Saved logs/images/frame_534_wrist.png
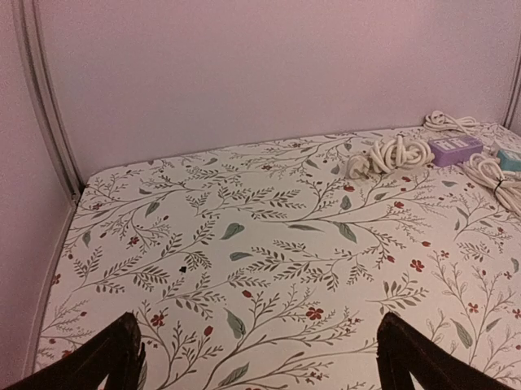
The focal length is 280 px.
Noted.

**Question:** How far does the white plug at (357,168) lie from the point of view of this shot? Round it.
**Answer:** 38 centimeters.

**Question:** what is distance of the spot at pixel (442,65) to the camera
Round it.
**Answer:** 50 centimeters.

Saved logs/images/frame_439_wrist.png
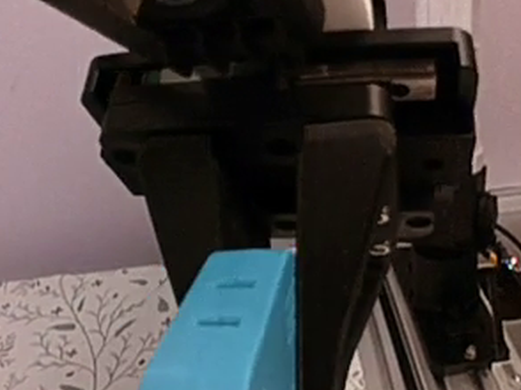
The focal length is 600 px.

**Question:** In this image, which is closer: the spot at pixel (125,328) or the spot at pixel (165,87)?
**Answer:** The spot at pixel (165,87).

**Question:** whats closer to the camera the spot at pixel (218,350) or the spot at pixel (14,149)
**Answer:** The spot at pixel (218,350).

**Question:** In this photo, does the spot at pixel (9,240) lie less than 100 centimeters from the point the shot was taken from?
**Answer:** Yes.

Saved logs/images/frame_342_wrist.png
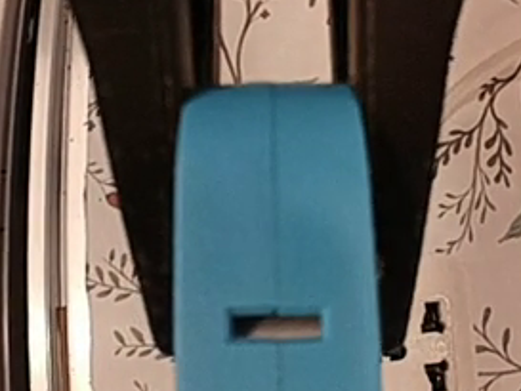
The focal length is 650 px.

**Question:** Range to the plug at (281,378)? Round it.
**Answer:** 5 centimeters.

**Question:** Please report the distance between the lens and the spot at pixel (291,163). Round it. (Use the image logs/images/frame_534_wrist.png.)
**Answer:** 43 centimeters.

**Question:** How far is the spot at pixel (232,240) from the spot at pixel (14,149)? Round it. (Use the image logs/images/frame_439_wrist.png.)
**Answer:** 65 centimeters.

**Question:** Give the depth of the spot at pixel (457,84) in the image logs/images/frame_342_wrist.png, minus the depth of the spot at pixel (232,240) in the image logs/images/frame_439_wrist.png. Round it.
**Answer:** 10 centimeters.

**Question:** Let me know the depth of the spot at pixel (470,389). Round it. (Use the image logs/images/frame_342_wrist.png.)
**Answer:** 21 centimeters.

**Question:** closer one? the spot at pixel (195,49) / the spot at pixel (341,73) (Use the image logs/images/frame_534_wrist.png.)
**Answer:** The spot at pixel (195,49).

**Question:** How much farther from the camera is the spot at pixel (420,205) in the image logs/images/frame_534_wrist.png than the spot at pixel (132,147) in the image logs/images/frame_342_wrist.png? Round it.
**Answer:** 27 centimeters.

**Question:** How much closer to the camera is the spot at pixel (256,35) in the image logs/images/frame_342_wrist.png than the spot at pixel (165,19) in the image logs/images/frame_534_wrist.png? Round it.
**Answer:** 8 centimeters.

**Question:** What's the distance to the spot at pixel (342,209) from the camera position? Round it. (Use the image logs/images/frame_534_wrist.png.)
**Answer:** 34 centimeters.

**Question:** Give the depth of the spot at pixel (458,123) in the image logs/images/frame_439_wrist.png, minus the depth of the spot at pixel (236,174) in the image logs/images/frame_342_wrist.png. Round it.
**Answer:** 9 centimeters.

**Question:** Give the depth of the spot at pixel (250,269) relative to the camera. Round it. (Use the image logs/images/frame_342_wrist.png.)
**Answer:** 5 centimeters.

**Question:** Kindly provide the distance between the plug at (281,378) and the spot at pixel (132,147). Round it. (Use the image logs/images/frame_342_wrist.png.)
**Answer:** 3 centimeters.

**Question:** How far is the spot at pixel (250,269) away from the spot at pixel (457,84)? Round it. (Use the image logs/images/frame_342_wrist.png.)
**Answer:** 22 centimeters.

